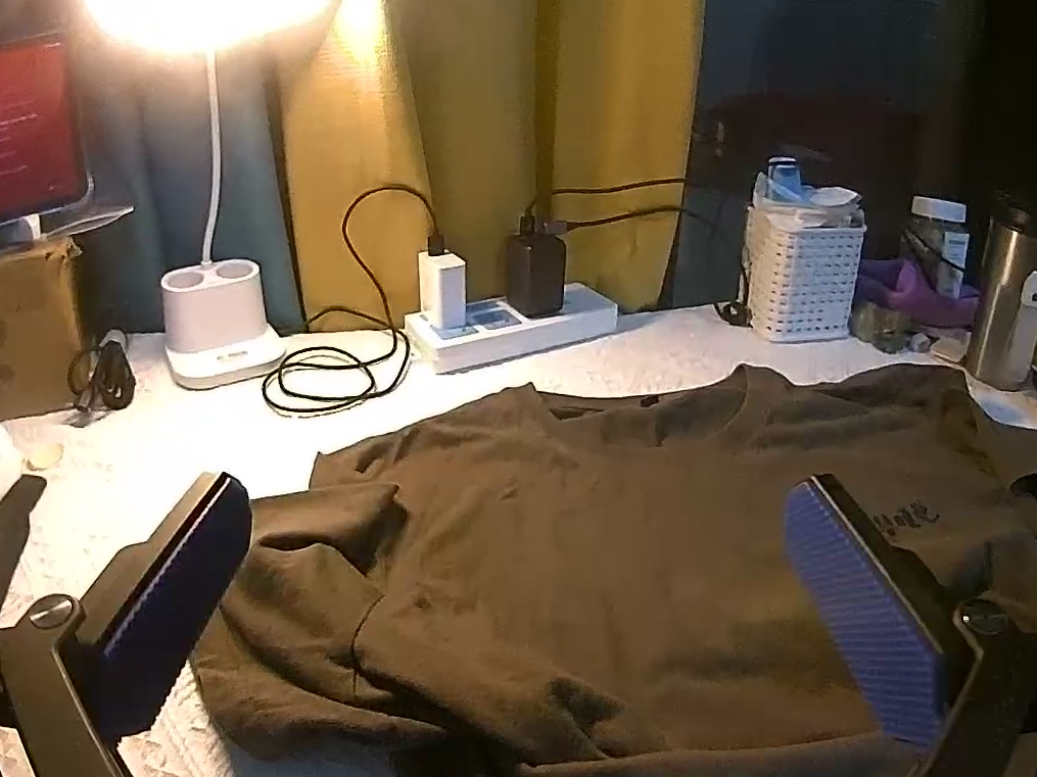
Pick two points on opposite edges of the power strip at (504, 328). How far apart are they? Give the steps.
Real span: about 19.0 cm
Endpoints: (414, 346), (616, 307)
Span in the image = sqrt((616 - 414)^2 + (346 - 307)^2) = 206 px
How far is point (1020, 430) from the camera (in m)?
0.338
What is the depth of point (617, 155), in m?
0.552
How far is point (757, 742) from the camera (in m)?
0.203
